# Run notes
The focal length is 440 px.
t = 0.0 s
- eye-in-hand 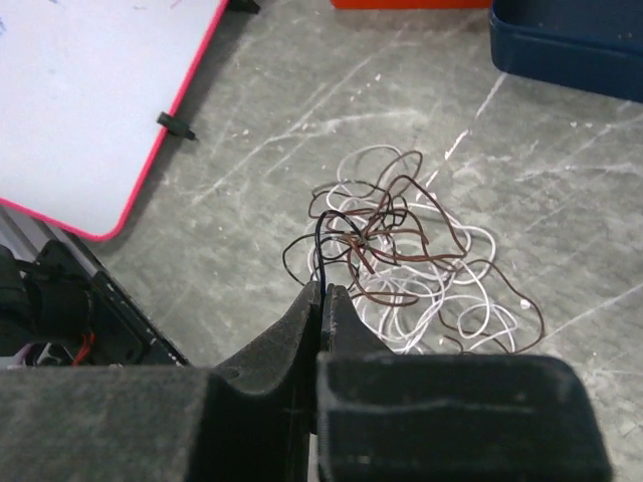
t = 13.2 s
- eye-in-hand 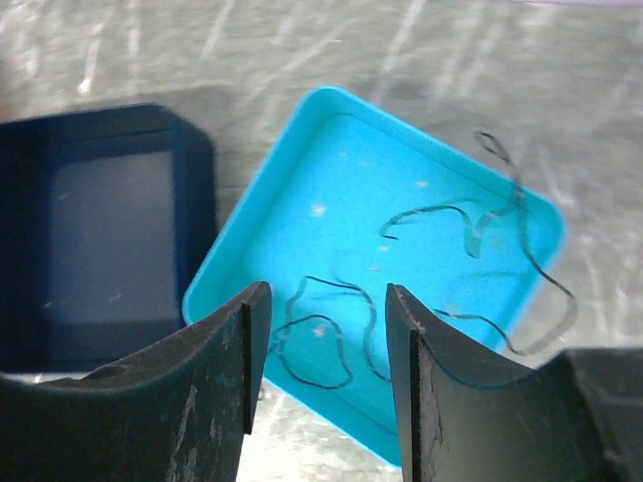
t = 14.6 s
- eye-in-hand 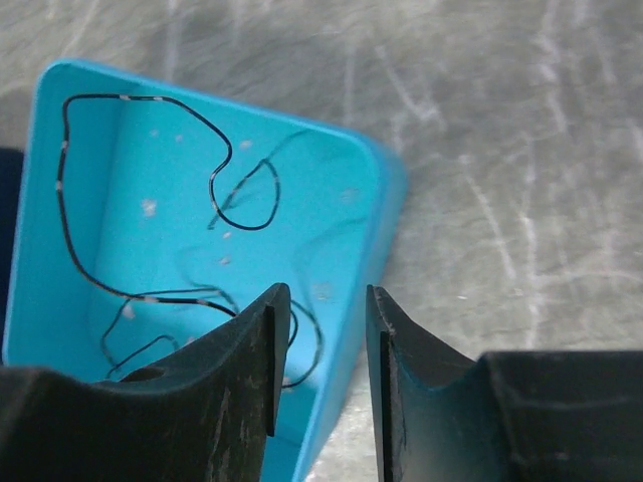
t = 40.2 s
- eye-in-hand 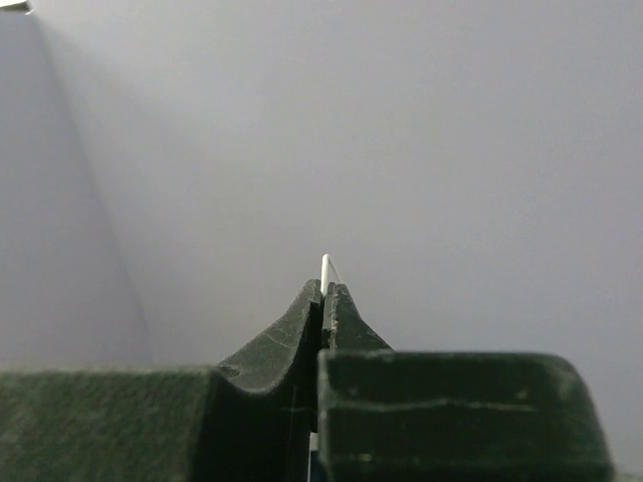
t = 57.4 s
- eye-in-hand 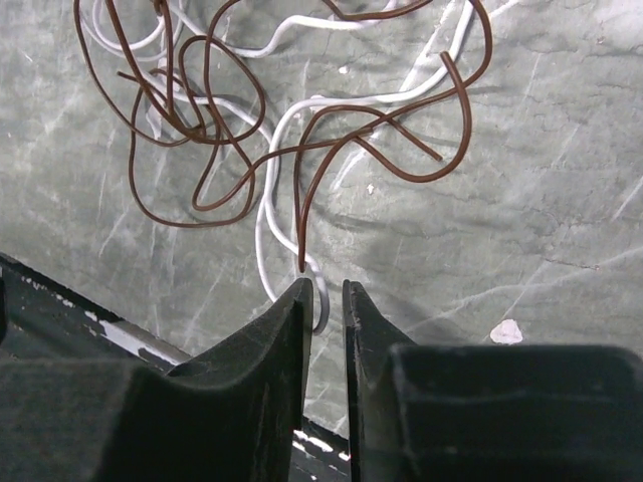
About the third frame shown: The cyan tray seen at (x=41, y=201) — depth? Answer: 9.5 inches
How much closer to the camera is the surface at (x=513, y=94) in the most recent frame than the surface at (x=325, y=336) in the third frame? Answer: 4.6 inches
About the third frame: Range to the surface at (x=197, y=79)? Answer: 10.1 inches
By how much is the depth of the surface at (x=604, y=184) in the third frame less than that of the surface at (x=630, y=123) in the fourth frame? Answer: 13.4 inches
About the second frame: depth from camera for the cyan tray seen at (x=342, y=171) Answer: 12.9 inches
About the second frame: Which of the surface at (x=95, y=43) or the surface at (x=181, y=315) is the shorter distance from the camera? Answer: the surface at (x=181, y=315)
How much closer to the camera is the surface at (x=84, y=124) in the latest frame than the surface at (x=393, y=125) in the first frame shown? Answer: 6.0 inches
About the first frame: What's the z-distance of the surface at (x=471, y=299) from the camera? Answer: 13.0 inches
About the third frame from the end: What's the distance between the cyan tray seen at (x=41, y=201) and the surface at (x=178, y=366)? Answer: 8.1 inches
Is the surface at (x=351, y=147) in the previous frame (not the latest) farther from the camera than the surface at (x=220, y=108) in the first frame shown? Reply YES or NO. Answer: YES
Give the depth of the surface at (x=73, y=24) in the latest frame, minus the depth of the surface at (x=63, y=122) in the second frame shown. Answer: -4.1 inches
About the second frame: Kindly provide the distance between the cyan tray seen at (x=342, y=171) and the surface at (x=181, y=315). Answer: 6.0 inches
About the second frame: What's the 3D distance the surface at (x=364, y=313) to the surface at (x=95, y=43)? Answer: 12.8 inches
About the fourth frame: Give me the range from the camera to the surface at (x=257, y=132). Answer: 30.4 inches
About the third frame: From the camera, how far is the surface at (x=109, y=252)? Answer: 11.4 inches
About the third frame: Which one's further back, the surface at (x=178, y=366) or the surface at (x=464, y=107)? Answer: the surface at (x=464, y=107)
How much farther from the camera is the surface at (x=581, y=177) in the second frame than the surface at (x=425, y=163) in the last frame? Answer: 5.7 inches
